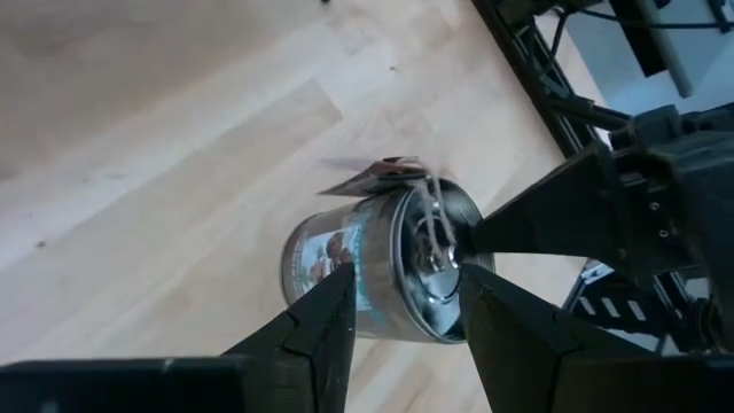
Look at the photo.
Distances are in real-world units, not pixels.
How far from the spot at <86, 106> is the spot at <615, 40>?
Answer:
~87.3 centimetres
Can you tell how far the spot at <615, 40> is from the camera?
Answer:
~72.9 centimetres
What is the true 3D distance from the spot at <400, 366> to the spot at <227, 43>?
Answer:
~34.6 centimetres
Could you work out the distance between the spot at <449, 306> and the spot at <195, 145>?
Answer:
~24.3 centimetres
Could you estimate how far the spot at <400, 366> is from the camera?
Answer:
~37.0 centimetres
